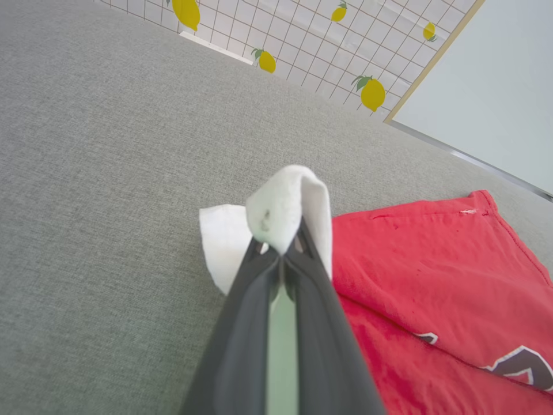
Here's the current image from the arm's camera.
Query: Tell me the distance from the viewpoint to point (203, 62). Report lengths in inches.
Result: It's roughly 12 in from the lens.
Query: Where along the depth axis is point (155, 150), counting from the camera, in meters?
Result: 0.21 m, roughly.
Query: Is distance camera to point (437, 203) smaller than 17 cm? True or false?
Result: False
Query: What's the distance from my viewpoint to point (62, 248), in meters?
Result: It's 0.15 m away.
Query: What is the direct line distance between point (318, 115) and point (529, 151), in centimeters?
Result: About 130 cm.
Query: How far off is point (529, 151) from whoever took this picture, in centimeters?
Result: It's 114 cm away.
